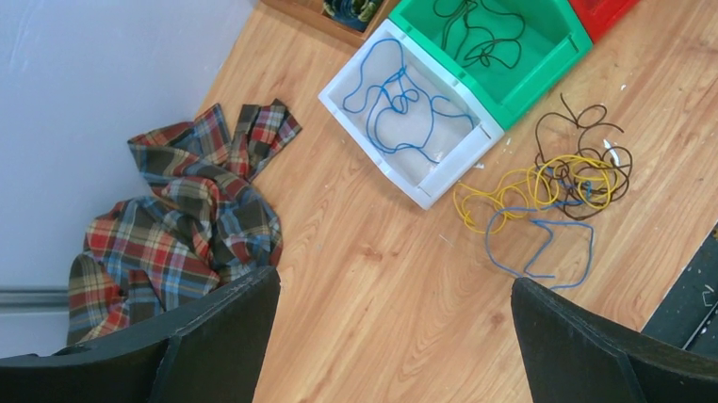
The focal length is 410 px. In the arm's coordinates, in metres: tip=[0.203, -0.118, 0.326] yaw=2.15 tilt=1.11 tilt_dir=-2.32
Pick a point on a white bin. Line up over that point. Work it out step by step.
White bin: at (459, 143)
Where the gripper would land: (521, 296)
Offset right in the image ≈ -0.052 m
Offset up in the image ≈ 0.160 m
Image right, in the arm's axes = (cos(yaw), sin(yaw)) = (cos(2.15), sin(2.15)) = (-0.547, 0.837)
Image up, in the arm's axes = (-sin(yaw), cos(yaw)) = (-0.837, -0.547)
Move = offset right × image right + offset up × image up = -0.052 × (-0.547, 0.837) + 0.160 × (-0.837, -0.547) = (-0.105, -0.131) m
New position = tip + move = (0.203, -0.118) + (-0.105, -0.131) = (0.098, -0.249) m
Length of the move = √((-0.105)² + (-0.131)²) = 0.168 m
Lined up already (within 0.02 m)? 0.168 ≥ 0.02, so no
